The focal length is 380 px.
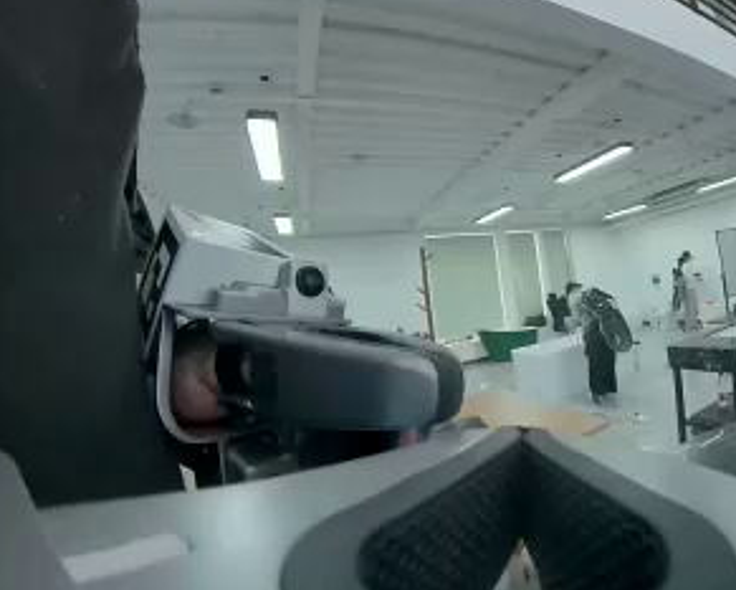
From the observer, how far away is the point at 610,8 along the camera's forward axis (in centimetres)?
134.3

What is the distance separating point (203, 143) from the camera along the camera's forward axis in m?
3.317

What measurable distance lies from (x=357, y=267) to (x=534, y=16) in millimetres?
4379

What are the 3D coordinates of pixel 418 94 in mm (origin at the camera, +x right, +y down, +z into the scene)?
(287, -1451, 2609)

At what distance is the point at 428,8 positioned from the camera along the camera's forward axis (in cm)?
168.9

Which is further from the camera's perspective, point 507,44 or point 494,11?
point 507,44

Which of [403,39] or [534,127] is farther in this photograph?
[534,127]

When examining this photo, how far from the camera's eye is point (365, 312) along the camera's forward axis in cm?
559.9

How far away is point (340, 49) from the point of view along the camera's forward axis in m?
2.097

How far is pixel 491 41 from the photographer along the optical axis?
1.915m

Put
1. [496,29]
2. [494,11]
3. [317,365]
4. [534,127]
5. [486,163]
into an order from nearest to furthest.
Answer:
1. [317,365]
2. [494,11]
3. [496,29]
4. [534,127]
5. [486,163]

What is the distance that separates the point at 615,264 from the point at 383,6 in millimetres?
4709

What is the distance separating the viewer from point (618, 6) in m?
1.351

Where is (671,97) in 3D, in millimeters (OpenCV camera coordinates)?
(2423, -1690, 2227)

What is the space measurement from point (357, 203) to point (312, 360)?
5026mm

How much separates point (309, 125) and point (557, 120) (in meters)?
2.003

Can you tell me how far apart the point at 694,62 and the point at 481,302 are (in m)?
4.049

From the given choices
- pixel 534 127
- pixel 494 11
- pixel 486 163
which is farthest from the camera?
pixel 486 163

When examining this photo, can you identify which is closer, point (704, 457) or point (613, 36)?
point (704, 457)

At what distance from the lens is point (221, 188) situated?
14.898ft

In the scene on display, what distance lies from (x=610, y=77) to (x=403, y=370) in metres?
2.749

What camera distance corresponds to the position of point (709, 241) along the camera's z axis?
3.607 m

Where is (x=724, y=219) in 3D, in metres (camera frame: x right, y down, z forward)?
(4.550, -0.922, 3.428)
